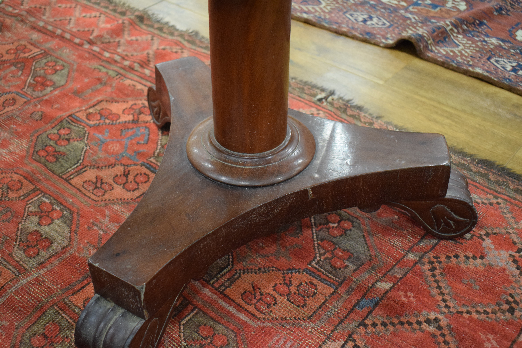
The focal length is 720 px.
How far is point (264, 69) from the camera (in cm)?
94.6
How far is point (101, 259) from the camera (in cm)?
90.2
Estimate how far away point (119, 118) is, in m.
1.36
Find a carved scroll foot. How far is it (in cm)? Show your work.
Position in the image: (444, 209)
Edges: (387, 204), (473, 205)
Size in pixels = sqrt((473 - 387)**2 + (205 - 204)**2) = 86 px
Physical size ~ 13.0 cm
Depth = focal length * physical size / size in pixels = 720 * 13.0 / 86 = 108.8 cm
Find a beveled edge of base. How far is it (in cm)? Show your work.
Position in the image: (251, 162)
Edges: (188, 158), (312, 156)
Size in pixels = sqrt((312 - 188)**2 + (158 - 156)**2) = 124 px
Physical size ~ 17.7 cm
Depth = focal length * physical size / size in pixels = 720 * 17.7 / 124 = 102.8 cm
